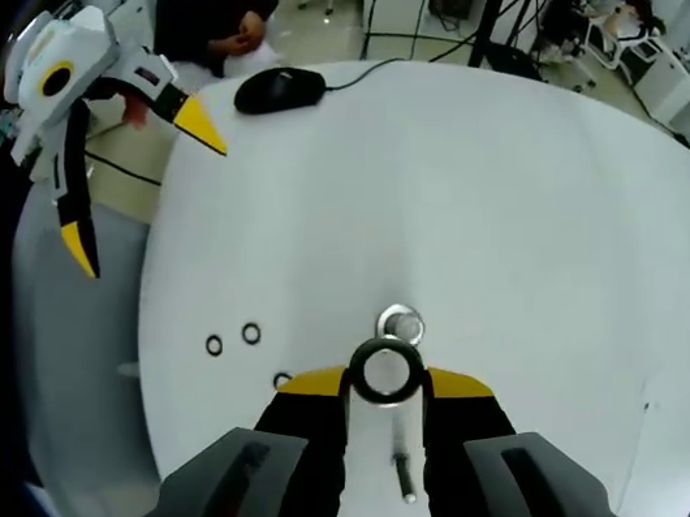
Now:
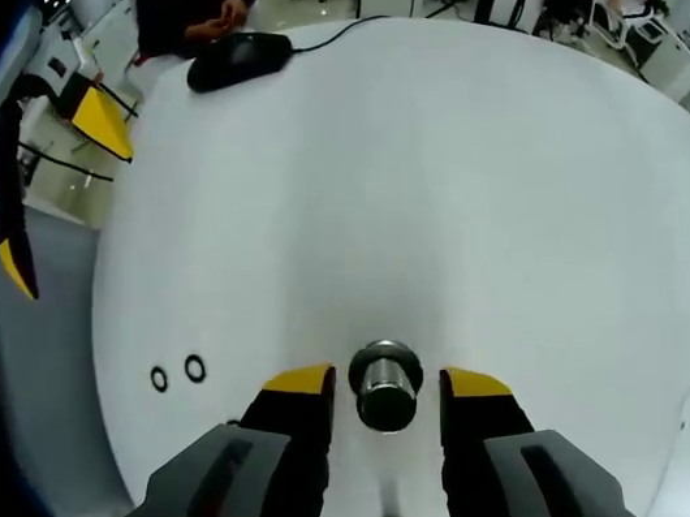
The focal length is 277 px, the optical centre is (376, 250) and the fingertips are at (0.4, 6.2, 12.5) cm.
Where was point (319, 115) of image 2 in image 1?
[351, 149]
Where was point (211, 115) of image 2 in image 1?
[255, 136]
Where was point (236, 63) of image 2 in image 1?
[277, 95]
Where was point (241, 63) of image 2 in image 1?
[281, 95]
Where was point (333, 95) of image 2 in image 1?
[361, 133]
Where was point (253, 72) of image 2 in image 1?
[292, 103]
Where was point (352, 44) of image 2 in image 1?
[375, 86]
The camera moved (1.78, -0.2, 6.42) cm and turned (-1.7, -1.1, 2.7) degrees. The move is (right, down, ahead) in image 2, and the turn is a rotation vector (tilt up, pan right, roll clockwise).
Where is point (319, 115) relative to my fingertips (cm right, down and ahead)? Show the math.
In image 1: (351, 149)
Lens distortion: too large to triangulate
Depth by eye: about 18.3 cm
Right of the camera: about -4.2 cm
Down from the camera: about -10.0 cm
From the fingertips = (right, down, depth) - fingertips = (-4.2, -10.0, 18.3) - (0.4, 6.2, 12.5) = (-4.6, -16.2, 5.8) cm
Between the fingers? no
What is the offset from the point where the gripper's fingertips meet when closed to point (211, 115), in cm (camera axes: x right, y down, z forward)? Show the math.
In image 1: (255, 136)
Lens distortion: too large to triangulate
Depth by eye: about 18.9 cm
Right of the camera: about -14.4 cm
Down from the camera: about -11.8 cm
From the fingertips = (right, down, depth) - fingertips = (-14.4, -11.8, 18.9) - (0.4, 6.2, 12.5) = (-14.8, -18.0, 6.4) cm
Between the fingers? no
